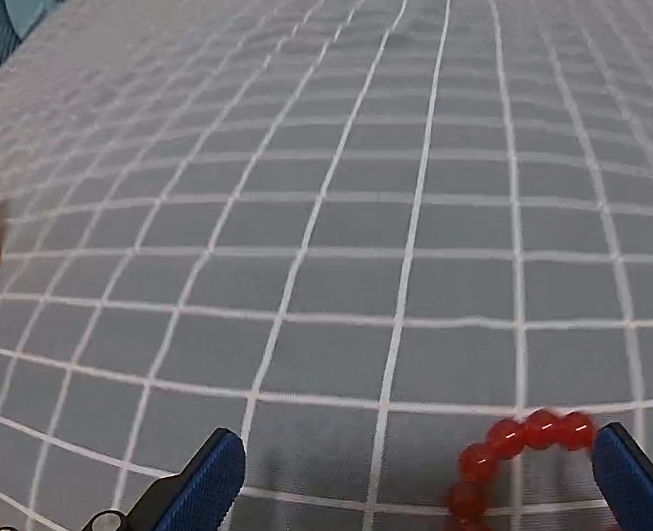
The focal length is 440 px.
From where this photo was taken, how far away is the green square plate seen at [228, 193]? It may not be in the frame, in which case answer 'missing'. missing
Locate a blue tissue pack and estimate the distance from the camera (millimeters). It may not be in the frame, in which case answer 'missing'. missing
